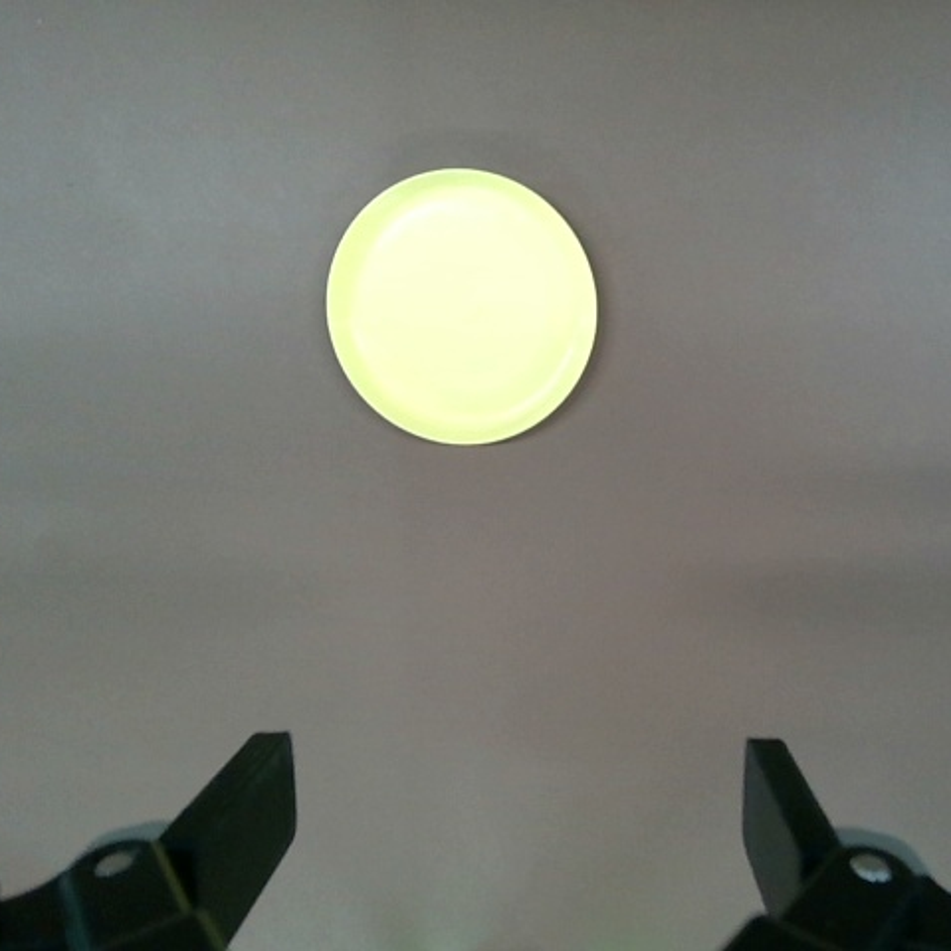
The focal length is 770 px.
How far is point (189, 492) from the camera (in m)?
0.574
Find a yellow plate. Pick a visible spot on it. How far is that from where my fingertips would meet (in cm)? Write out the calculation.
Where the fingertips would meet: pixel (527, 757), depth ≈ 16.4 cm
Yellow plate: pixel (460, 288), depth ≈ 53.6 cm
Forward = object depth - fingertip depth = 53.6 - 16.4 = 37.2 cm
Right of the fingertips ≈ -7.1 cm
Down from the fingertips ≈ -19.3 cm
Straight-line distance = √(forward² + right² + down²) = √(37.2² + (-7.1)² + (-19.3)²) = 42.5 cm
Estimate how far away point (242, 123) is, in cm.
51.8
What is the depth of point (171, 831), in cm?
11.6
